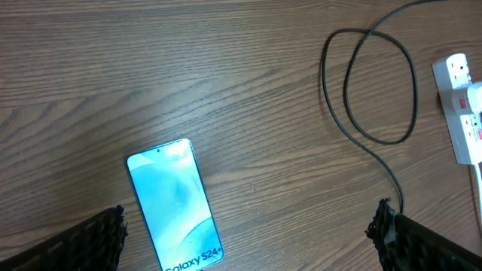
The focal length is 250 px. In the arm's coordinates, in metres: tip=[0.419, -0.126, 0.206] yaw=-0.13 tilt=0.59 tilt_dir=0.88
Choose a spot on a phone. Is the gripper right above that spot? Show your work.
Phone: pixel (163, 168)
Spot straight below the gripper: (181, 170)
Gap right in the image ≈ -0.020 m
Gap up in the image ≈ 0.001 m
Image right, in the arm's axes = (cos(yaw), sin(yaw)) = (cos(-0.13), sin(-0.13)) = (0.992, -0.130)
Image up, in the arm's axes = (-sin(yaw), cos(yaw)) = (0.130, 0.992)
Move = gap right * image right + gap up * image up = -0.020 * (0.992, -0.130) + 0.001 * (0.130, 0.992) = (-0.020, 0.004) m
Target = tip + move = (0.419, -0.126) + (-0.020, 0.004) = (0.399, -0.122) m
Distance to move = sqrt((-0.020)^2 + 0.004^2) = 0.02040 m
Lined up (within 0.02 m)? 0.02040 >= 0.02, so no
